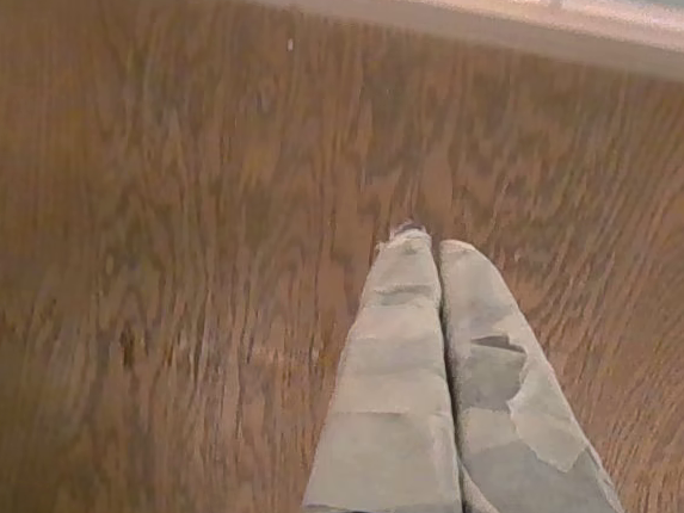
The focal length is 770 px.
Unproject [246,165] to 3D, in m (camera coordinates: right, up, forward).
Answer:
(-0.074, 0.071, 0.611)

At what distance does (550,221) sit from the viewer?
61.2 cm

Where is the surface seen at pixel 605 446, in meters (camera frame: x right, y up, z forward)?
(0.211, -0.153, 0.602)

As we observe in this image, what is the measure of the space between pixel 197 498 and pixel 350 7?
0.400 m

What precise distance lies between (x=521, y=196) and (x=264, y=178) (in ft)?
0.668

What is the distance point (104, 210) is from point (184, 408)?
16.7cm

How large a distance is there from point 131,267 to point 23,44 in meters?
0.193

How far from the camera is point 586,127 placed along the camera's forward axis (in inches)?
24.27

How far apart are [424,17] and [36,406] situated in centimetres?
42.6

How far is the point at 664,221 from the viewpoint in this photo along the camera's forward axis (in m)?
0.613

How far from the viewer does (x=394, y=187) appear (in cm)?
61.2

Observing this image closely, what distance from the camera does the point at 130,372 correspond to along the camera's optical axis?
60.1 cm

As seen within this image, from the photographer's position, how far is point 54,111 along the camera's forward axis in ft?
2.005

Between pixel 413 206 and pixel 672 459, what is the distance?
11.47 inches

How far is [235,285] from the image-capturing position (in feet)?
1.989

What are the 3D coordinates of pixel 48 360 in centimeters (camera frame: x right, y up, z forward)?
(-22.9, -8.2, 60.1)

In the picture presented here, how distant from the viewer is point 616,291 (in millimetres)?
610

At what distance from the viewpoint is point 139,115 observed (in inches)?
24.10
